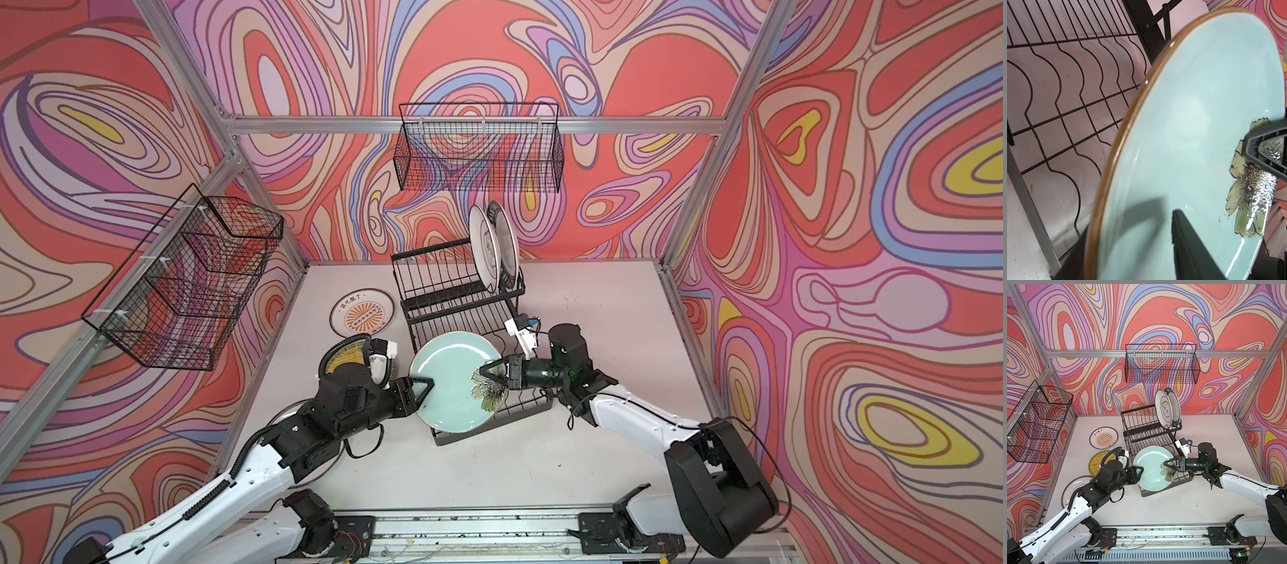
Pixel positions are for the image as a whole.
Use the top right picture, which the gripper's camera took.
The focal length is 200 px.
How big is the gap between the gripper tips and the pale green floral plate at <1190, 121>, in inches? Estimated at 2.1in.
